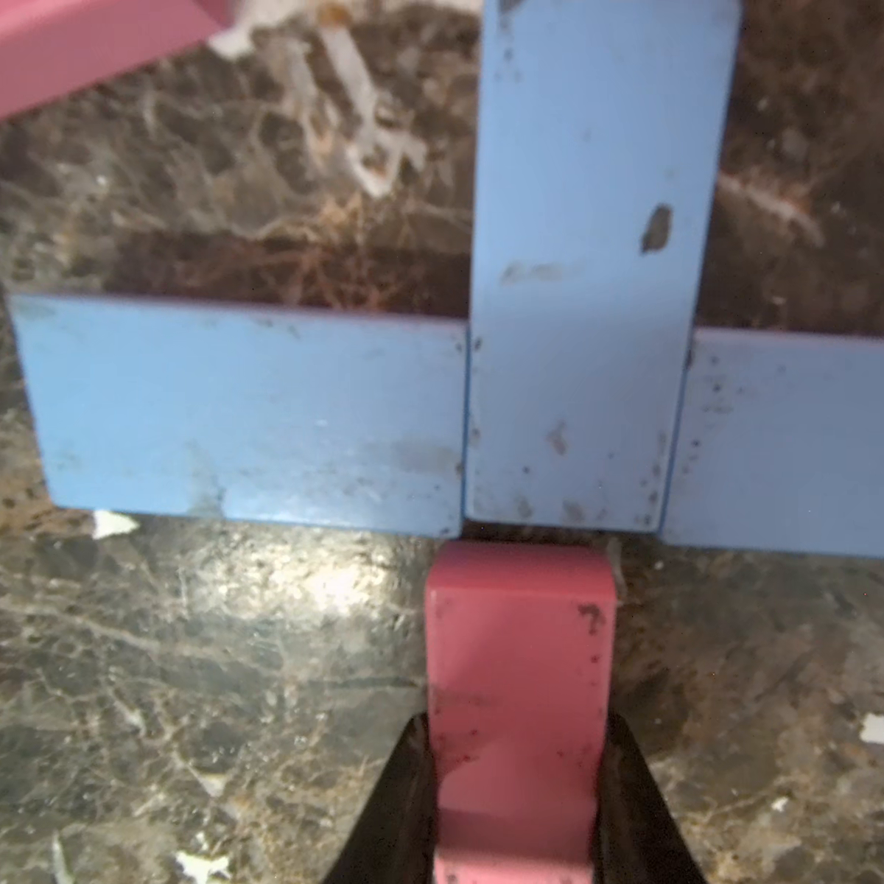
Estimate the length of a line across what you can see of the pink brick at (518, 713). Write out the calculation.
Actual span: about 2.7 cm
Edge pixels: (429, 713), (607, 713)
Span in the image = 607 - 429 = 178 px
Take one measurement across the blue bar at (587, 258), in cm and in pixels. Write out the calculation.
Actual span: about 2.8 cm
Edge pixels: (474, 252), (701, 266)
Span in the image = sqrt((701 - 474)^2 + (266 - 252)^2) = 227 px
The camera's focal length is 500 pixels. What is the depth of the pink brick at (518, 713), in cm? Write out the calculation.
Distance = focal length * actual span / span in the image = 500 * 2.7 / 178 = 7.6 cm
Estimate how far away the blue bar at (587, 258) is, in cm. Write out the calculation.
Distance = focal length * actual span / span in the image = 500 * 2.8 / 227 = 6.2 cm
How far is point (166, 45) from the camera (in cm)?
6.6
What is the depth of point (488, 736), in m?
0.078
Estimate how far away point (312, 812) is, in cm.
10.6
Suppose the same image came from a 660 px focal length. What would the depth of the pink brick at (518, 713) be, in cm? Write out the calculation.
Distance = focal length * actual span / span in the image = 660 * 2.7 / 178 = 10.0 cm
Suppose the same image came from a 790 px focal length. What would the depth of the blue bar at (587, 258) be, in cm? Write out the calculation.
Distance = focal length * actual span / span in the image = 790 * 2.8 / 227 = 9.7 cm
